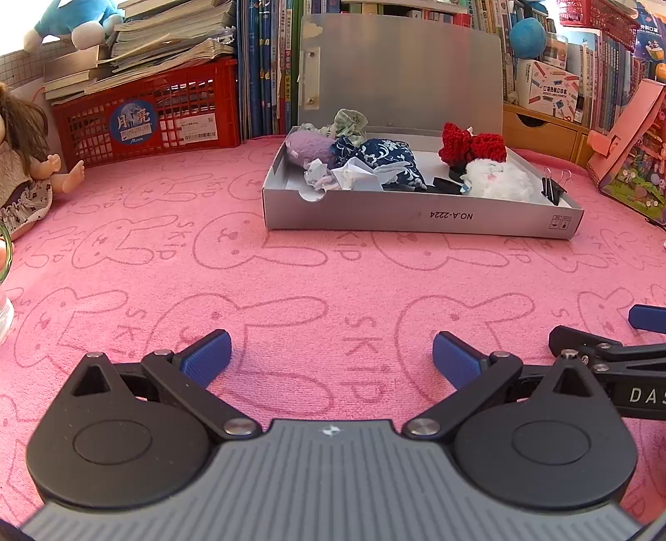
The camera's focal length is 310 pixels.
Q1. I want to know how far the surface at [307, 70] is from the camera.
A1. 39.0 cm

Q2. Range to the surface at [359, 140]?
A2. 36.0 cm

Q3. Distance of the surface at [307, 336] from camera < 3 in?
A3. No

